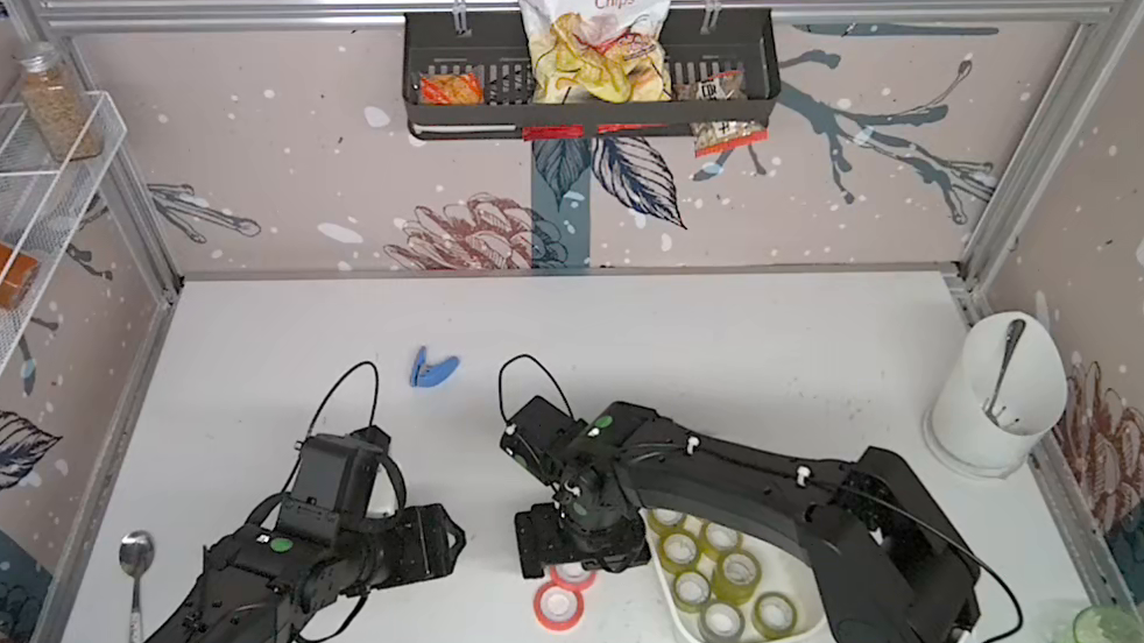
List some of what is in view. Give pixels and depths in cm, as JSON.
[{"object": "white utensil holder", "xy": [1007, 389], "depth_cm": 96.8}, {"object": "metal spoon", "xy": [138, 549], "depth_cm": 93.3}, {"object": "white wire shelf", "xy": [55, 145], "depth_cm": 88.2}, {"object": "glass spice jar", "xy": [65, 118], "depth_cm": 86.7}, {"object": "blue tape cutter", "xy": [425, 374], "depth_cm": 109.4}]
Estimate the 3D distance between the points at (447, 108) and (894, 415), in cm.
66.9
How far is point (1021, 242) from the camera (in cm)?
118.2
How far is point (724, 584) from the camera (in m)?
0.897
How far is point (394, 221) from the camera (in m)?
1.221
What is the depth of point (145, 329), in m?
1.222
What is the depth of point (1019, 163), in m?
1.120
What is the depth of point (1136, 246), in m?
0.943
